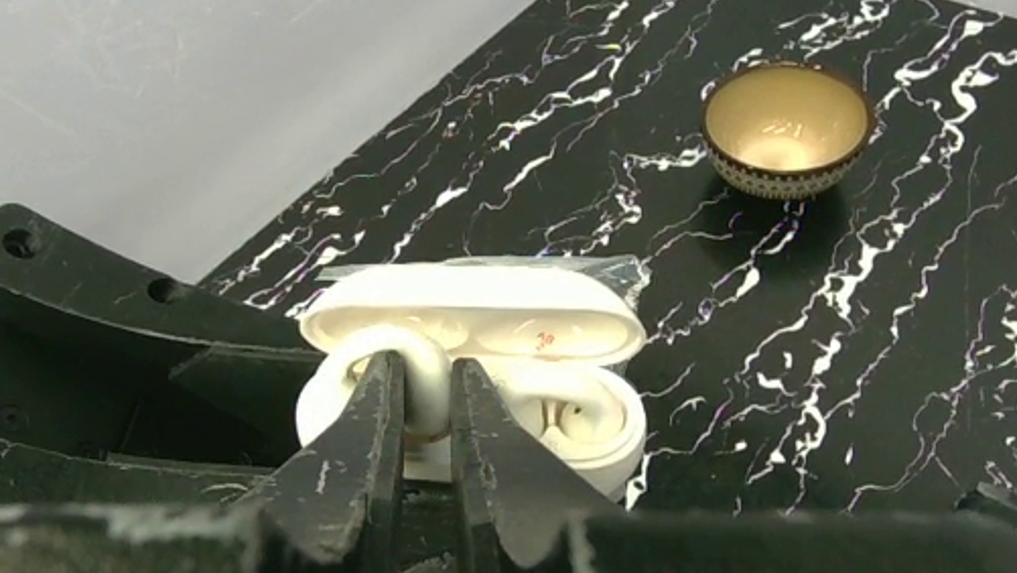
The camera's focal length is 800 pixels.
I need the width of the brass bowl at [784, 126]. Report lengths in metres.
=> Around 0.108 metres, I'd say.
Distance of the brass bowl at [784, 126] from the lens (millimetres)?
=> The camera is 580 millimetres from the brass bowl at [784, 126].
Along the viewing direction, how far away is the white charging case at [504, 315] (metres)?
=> Around 0.148 metres.
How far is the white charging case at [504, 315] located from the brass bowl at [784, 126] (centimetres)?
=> roughly 50.8 centimetres
